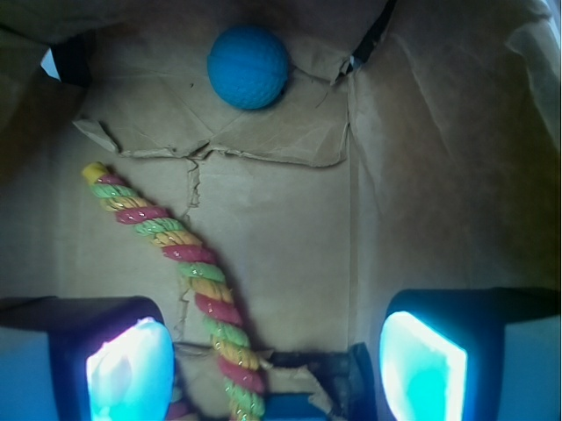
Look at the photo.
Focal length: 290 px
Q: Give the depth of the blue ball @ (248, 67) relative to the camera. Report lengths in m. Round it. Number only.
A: 0.14
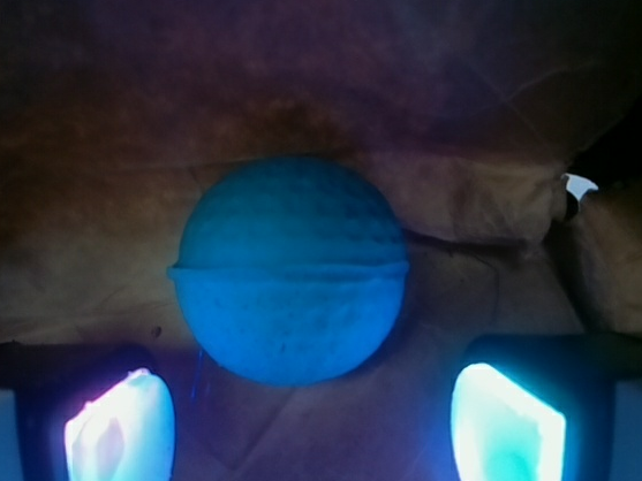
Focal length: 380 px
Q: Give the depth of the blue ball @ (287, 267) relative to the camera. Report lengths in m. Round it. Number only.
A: 0.06
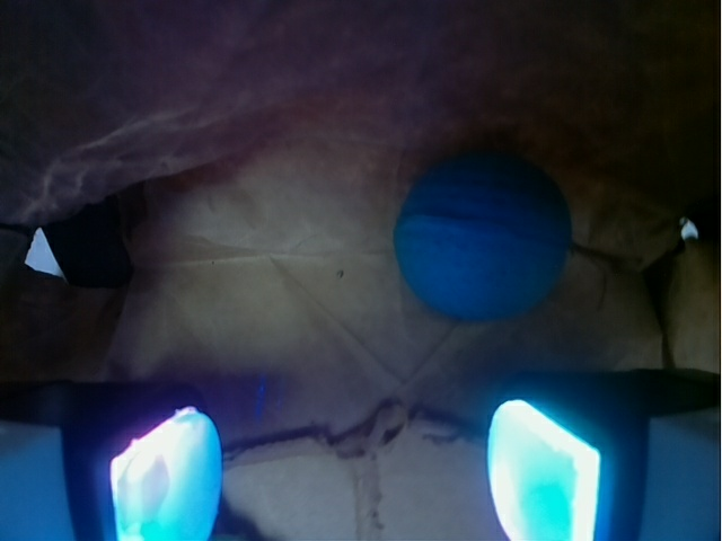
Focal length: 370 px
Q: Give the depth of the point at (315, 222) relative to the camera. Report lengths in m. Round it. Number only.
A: 0.10
